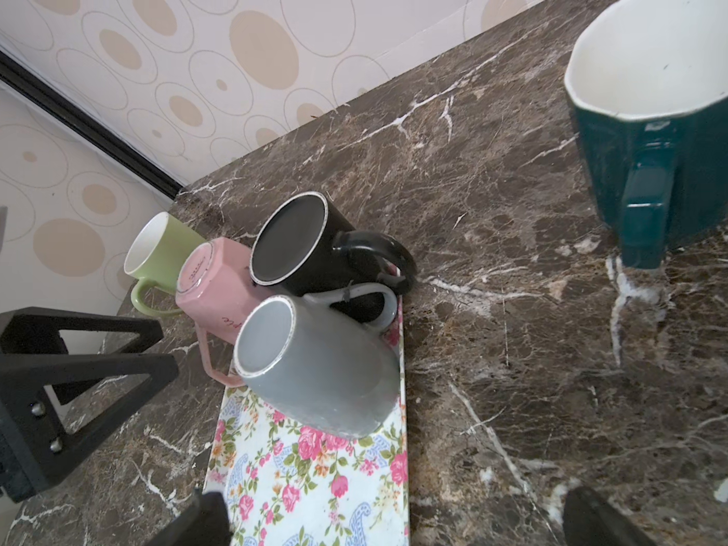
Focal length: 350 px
Operator: In a left-right flipped copy of this picture, which side would the green mug at x=164, y=243 be on relative to the dark-teal ceramic mug at x=684, y=74, left or right?
[1] right
[2] left
Robot: 1
Operator: If someone wrongly assumed the dark-teal ceramic mug at x=684, y=74 and the green mug at x=164, y=243 were equally far from the camera, would they underestimate or overestimate how big the green mug at x=164, y=243 is compared with the dark-teal ceramic mug at x=684, y=74?
[1] underestimate
[2] overestimate
Robot: 1
Operator: If the arm picks up objects in order from the right of the image to the left, which does it grab first, the dark-teal ceramic mug at x=684, y=74 or the green mug at x=164, y=243?
[1] the green mug
[2] the dark-teal ceramic mug
Robot: 2
Operator: After a pan to centre the pink mug at x=220, y=295 that goes twice as far as needed, on which side of centre does the pink mug at x=220, y=295 end up, left or right?
[1] left
[2] right
Robot: 2
Operator: Gust hitting the pink mug at x=220, y=295 on its centre-facing side: would it move right or left in the photo?
[1] left
[2] right
Robot: 1
Operator: Assuming they are the same real size, which would fill less of this camera's frame, the dark-teal ceramic mug at x=684, y=74 or the pink mug at x=220, y=295?
[1] the dark-teal ceramic mug
[2] the pink mug
Robot: 2
